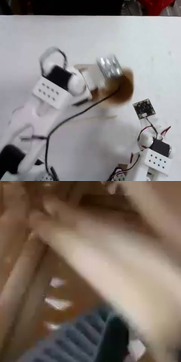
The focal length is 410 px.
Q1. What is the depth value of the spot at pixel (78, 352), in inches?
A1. 4

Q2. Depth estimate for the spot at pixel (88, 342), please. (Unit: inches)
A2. 4

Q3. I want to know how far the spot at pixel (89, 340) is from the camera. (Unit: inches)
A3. 4

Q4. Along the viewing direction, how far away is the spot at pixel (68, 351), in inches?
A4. 4

